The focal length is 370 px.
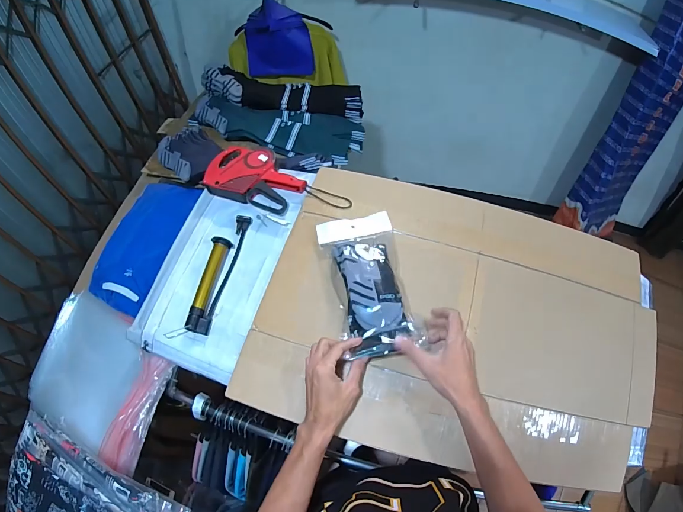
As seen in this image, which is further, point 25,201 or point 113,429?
point 25,201

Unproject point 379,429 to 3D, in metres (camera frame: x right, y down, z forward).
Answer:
(0.059, 0.268, 0.516)

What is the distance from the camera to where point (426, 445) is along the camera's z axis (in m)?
0.50

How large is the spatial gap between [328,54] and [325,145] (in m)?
0.53

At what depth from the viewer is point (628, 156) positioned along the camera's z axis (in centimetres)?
115.5

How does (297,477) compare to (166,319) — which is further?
(166,319)

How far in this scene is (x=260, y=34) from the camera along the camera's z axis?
3.700 ft

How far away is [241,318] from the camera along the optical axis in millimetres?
633

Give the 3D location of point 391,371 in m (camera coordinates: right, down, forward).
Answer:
(0.082, 0.186, 0.564)

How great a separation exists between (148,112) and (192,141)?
103.6 cm

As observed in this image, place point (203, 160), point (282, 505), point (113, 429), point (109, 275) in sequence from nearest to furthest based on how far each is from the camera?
point (282, 505)
point (113, 429)
point (109, 275)
point (203, 160)

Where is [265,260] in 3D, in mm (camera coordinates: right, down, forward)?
(-146, 7, 687)

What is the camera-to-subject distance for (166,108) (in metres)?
1.77

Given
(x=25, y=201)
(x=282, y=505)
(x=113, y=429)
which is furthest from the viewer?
(x=25, y=201)

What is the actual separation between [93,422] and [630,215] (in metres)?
2.44

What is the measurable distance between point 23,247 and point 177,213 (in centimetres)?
92.7

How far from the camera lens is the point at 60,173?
1207 mm

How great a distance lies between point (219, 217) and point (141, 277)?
26.1 cm

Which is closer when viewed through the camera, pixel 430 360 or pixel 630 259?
pixel 430 360

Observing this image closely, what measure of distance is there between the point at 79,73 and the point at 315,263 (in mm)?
1487

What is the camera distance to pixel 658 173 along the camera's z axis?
4.420 ft

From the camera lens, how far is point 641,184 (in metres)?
1.49

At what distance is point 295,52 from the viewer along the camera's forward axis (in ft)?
3.96
